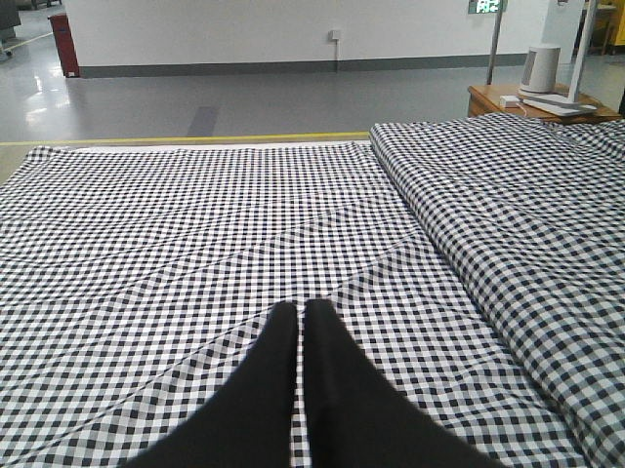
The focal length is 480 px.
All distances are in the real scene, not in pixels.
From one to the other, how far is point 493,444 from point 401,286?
319mm

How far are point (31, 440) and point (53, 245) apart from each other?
1.653ft

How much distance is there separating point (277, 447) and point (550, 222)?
0.933 m

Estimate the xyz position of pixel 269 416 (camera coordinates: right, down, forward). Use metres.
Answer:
(-0.005, 0.029, 0.070)

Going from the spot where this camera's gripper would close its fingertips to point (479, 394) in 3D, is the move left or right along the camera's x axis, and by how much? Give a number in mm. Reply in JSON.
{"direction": "right", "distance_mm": 234}

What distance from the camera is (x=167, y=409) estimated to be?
633 millimetres

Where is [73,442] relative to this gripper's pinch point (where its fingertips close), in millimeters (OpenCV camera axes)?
(-277, 247, 472)

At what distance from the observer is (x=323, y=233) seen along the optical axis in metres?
1.024

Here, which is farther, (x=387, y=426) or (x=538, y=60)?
(x=538, y=60)

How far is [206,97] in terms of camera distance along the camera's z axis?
4.117 m

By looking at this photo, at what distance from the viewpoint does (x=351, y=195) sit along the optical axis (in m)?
1.186

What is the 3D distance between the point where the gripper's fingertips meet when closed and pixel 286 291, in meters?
0.744

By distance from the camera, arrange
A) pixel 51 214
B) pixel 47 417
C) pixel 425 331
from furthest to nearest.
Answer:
pixel 51 214
pixel 425 331
pixel 47 417

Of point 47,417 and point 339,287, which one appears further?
point 339,287

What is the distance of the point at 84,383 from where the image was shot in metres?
0.682

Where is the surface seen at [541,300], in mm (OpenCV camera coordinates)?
(337, 122, 687)

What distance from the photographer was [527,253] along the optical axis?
2.609ft

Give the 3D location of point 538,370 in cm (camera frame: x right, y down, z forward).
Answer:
(30.5, 20.1, 63.0)

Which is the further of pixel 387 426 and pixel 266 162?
pixel 266 162

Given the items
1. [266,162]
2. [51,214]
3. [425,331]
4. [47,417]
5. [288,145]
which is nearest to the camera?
[47,417]

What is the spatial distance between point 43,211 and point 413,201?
863mm

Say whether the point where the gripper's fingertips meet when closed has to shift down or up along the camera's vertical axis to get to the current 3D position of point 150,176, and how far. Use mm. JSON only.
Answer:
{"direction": "up", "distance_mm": 131}

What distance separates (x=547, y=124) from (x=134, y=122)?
2.950 metres

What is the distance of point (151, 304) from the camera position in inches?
32.78

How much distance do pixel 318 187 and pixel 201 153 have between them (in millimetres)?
440

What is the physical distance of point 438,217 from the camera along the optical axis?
3.156 ft

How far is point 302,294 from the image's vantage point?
84.6 cm
